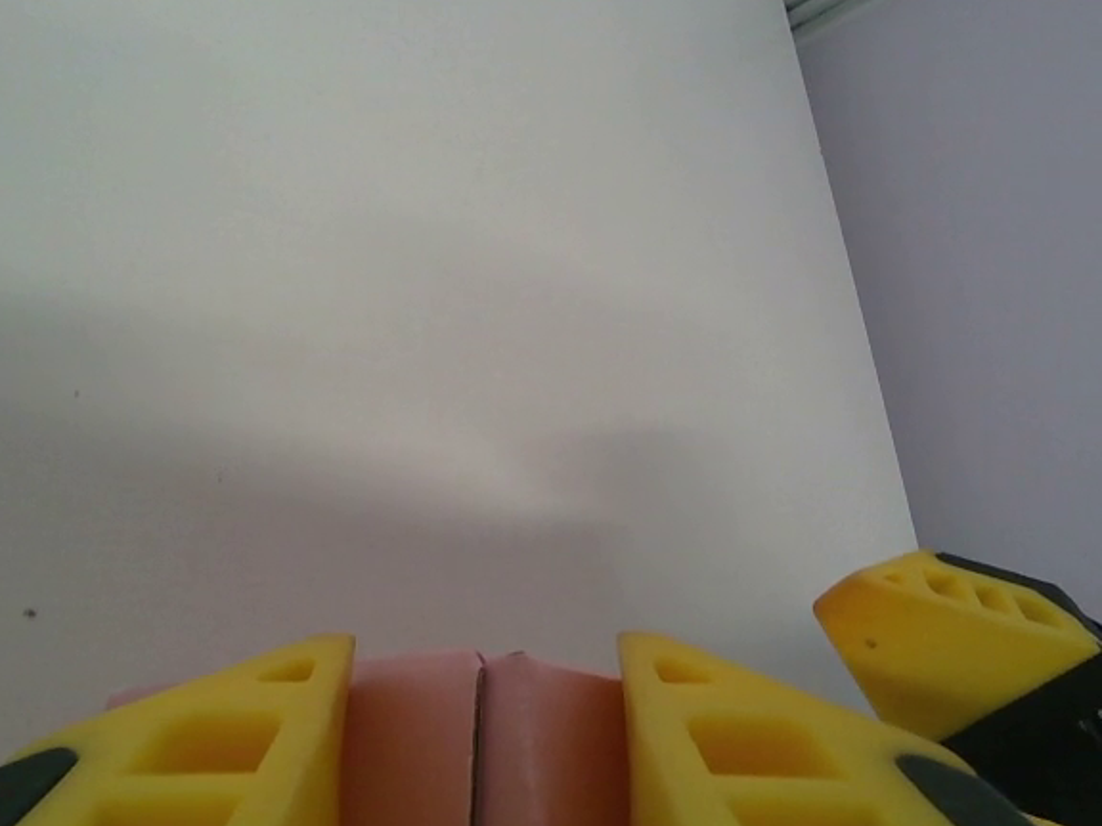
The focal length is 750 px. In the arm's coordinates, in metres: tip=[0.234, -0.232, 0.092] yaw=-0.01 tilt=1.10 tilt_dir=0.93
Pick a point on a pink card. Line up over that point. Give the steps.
Pink card: pixel (414, 744)
Where the gripper would land: (499, 677)
Error right in the image ≈ -0.017 m
Error up in the image ≈ -0.007 m
Image right, in the arm's axes = (cos(yaw), sin(yaw)) = (cos(-0.01), sin(-0.01)) = (1.000, -0.010)
Image up, in the arm's axes = (-sin(yaw), cos(yaw)) = (0.010, 1.000)
Move = error right × image right + error up × image up = -0.017 × (1.000, -0.010) + (-0.007) × (0.010, 1.000) = (-0.017, -0.007) m
Target = tip + move = (0.234, -0.232) + (-0.017, -0.007) = (0.217, -0.239) m
Distance to move = √((-0.017)² + (-0.007)²) = 0.018 m
Lined up before the move (within 0.02 m)? 0.018 < 0.02, so yes
